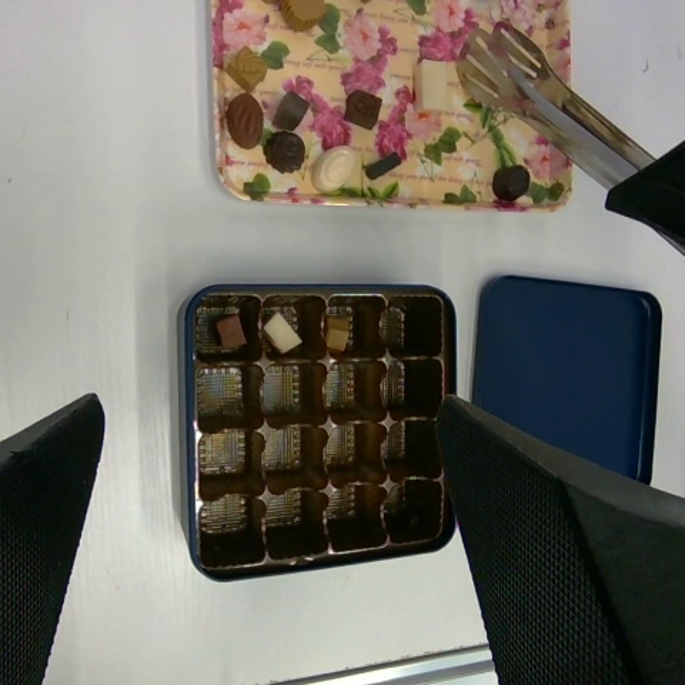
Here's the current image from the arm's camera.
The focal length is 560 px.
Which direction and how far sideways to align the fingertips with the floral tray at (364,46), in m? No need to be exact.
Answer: 0.07 m to the right
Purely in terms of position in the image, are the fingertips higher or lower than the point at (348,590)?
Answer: higher
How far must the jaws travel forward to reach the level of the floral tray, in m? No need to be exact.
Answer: roughly 0.35 m
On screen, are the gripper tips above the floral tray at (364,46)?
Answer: no
